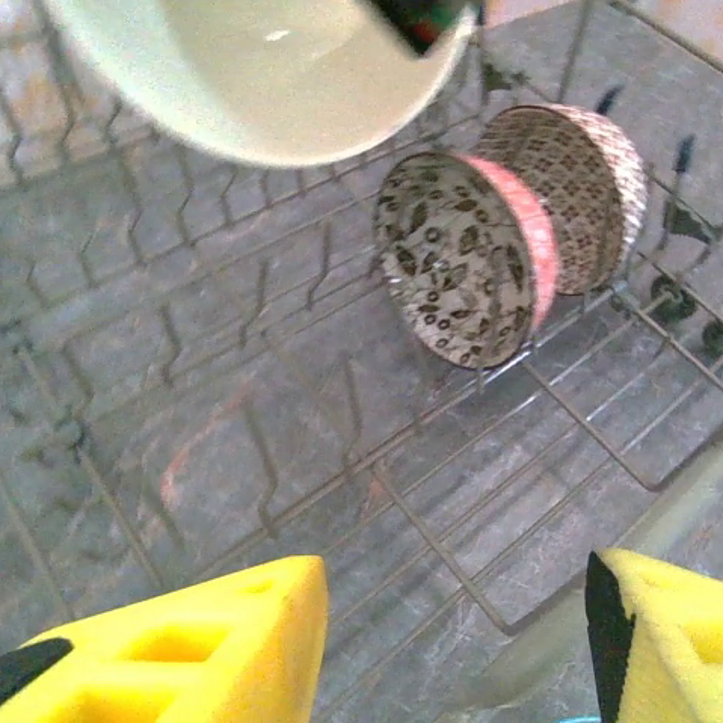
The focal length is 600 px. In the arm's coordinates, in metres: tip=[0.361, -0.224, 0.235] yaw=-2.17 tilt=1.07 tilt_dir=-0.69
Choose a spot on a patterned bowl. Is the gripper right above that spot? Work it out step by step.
Patterned bowl: pixel (471, 266)
Going straight down, the gripper lands at: (386, 711)
Offset right in the image ≈ 0.035 m
Offset up in the image ≈ 0.227 m
Image right, in the arm's axes = (cos(yaw), sin(yaw)) = (cos(-2.17), sin(-2.17)) = (-0.564, -0.826)
Image up, in the arm's axes = (-sin(yaw), cos(yaw)) = (0.826, -0.564)
Move = offset right · image right + offset up · image up = 0.035 · (-0.564, -0.826) + 0.227 · (0.826, -0.564) = (0.168, -0.157) m
New position = tip + move = (0.361, -0.224) + (0.168, -0.157) = (0.529, -0.381) m
Distance to move = √(0.168² + (-0.157)²) = 0.230 m
Lined up (within 0.02 m)? 0.230 ≥ 0.02, so no
